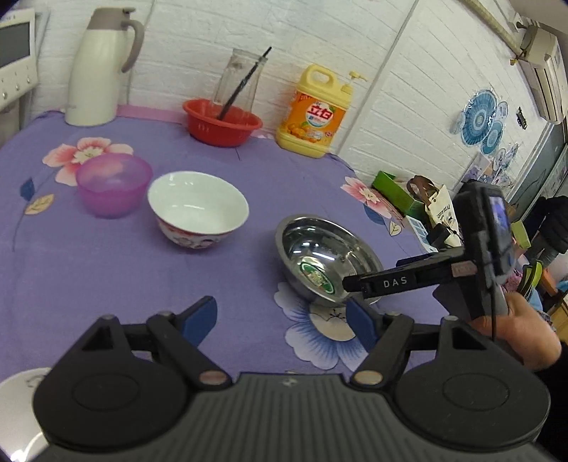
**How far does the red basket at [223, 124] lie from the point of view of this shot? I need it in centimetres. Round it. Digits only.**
46

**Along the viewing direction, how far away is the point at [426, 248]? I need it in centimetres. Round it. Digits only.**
68

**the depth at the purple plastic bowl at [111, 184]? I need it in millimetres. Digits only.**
290

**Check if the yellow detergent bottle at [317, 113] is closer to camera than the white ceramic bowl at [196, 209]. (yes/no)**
No

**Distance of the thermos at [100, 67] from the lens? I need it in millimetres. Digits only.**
324

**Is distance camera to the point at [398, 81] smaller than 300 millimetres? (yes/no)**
No

